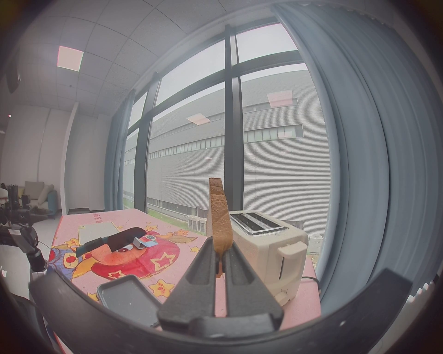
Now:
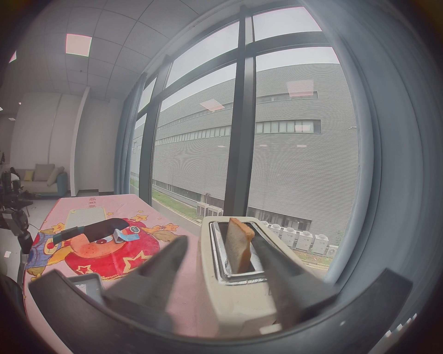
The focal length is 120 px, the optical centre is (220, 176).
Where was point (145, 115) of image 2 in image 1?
[136, 130]
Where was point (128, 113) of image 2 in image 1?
[119, 128]
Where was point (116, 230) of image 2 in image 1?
[136, 238]
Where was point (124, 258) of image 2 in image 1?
[151, 260]
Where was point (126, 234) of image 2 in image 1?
[144, 241]
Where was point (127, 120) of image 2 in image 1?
[118, 136]
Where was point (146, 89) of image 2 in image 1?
[134, 105]
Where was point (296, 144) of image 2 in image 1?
[279, 153]
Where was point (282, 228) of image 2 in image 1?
hidden
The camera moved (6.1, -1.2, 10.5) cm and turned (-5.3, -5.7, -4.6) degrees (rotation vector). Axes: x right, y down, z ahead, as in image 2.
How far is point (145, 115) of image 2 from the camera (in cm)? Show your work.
Match in image 1: (136, 130)
Lens distortion: too large to triangulate
Estimated depth: about 179.2 cm
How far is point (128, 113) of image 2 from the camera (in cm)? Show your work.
Match in image 1: (119, 128)
Lens distortion: too large to triangulate
Estimated depth: about 171.4 cm
